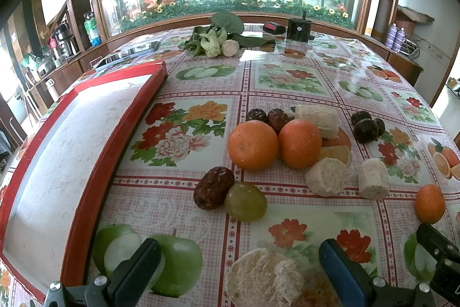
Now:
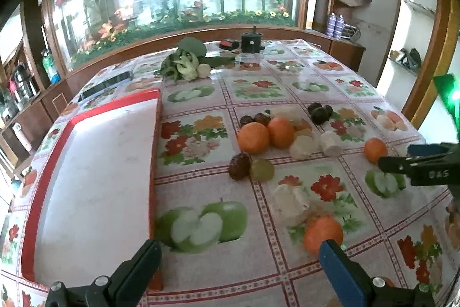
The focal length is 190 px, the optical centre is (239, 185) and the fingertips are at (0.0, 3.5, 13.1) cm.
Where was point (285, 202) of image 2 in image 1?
[250, 286]
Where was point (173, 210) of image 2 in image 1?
[116, 225]
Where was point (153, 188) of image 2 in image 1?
[106, 188]
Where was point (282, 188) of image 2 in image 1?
[259, 256]
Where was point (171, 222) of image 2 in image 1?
[108, 241]
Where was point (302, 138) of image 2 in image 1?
[329, 163]
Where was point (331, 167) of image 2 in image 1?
[364, 217]
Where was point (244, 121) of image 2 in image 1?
[251, 117]
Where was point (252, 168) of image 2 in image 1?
[230, 198]
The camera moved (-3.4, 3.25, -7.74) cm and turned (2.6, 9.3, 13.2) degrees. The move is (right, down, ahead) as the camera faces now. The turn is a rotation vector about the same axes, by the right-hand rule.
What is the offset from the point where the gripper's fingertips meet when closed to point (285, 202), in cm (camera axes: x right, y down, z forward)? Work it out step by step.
Same point in image 1: (250, 286)
Lens distortion: noticeable, but triangulation still works here
Corrected for the turn = (250, 286) rotated by (-2.6, -9.3, -13.2) degrees = (244, 295)
Disparity in y = 295 - 202 = 93 px
Pixels from centre = 295 - 185 = 110 px
Depth = (focal length * move down - pixels from centre * move ahead) / disparity = (190 * 3.25 - 110 * (-7.74)) / 93 = (617.5 - (-851.4)) / 93 = 1468.9 / 93 = 15.8 cm
Right of the camera = (x - centre x) * depth / focal length = (285 - 239) * 15.8 / 190 = 3.8 cm
Down from the camera = (y - centre y) * depth / focal length = (202 - 185) * 15.8 / 190 = 1.4 cm
From the fingertips = (right, down, depth) - fingertips = (3.8, 1.4, 15.8) - (0.0, 3.5, 13.1) = (3.8, -2.1, 2.7) cm
Between the fingers? no
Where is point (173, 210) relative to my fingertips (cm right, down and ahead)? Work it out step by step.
Same point in image 1: (116, 225)
Lens distortion: too large to triangulate
Estimated depth ~ 17.7 cm
Right of the camera ~ -6.5 cm
Down from the camera ~ 2.4 cm
From the fingertips = (right, down, depth) - fingertips = (-6.5, 2.4, 17.7) - (0.0, 3.5, 13.1) = (-6.5, -1.1, 4.6) cm
Between the fingers? no
